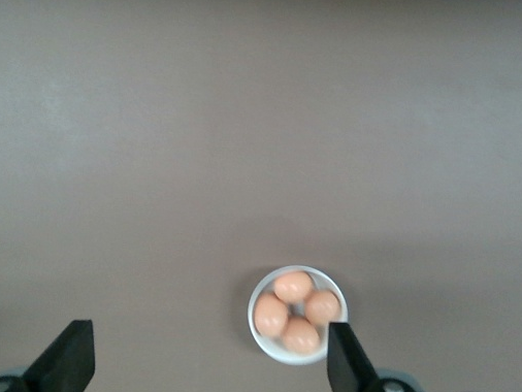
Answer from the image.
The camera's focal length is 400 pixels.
1. Tell me the horizontal and vertical moves to align the end effector with the white bowl seen at column 271, row 346. Give it in m. A rough figure will do. Reply in plain English.
Pointing the fingers straight at the white bowl seen at column 271, row 346 calls for a shift of 0.05 m right and 0.17 m down.
2. What's the distance to the egg seen at column 294, row 286 from the camera position (m)? A rough figure will do. Reply in plain English.
The egg seen at column 294, row 286 is at a depth of 0.48 m.
3. lateral offset of the egg seen at column 294, row 286 from the gripper fingers (m)? A rough figure will do. Reply in plain English.
The left/right gap between the gripper fingers and the egg seen at column 294, row 286 measures 0.08 m right.
4. How deep is the white bowl seen at column 271, row 346 relative to the fingertips, in the gripper's pointing direction (m)? A rough figure will do. Reply in plain English.
Looking down the gripper's axis, the fingertips are behind the white bowl seen at column 271, row 346 by 0.31 m.
